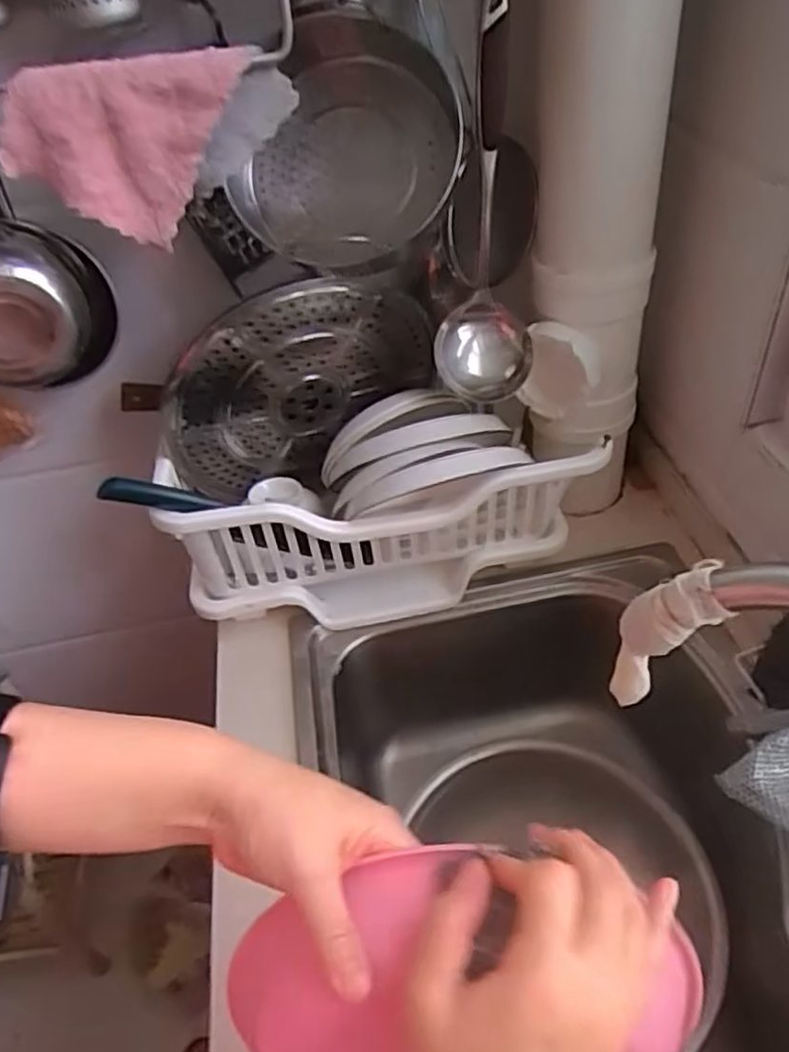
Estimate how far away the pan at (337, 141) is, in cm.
59.2
